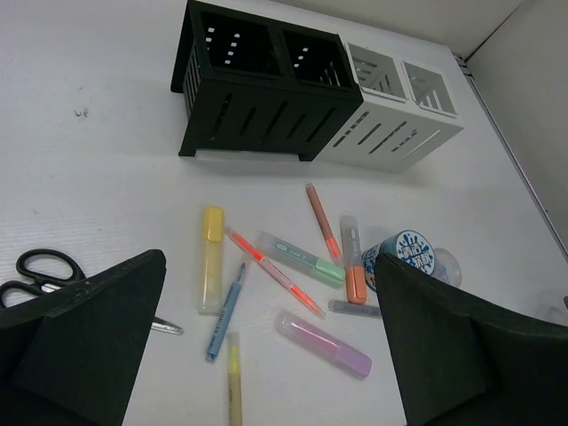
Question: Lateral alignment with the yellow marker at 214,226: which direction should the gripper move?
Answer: left

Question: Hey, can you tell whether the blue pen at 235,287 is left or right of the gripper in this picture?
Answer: left

